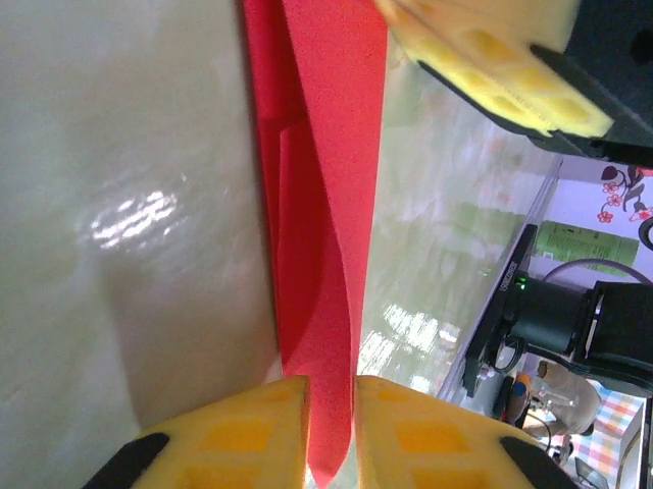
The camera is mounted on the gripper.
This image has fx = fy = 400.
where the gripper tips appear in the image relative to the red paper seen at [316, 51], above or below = below
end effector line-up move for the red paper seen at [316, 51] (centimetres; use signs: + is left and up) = [0.3, 6.8]
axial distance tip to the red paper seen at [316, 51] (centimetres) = 1.0
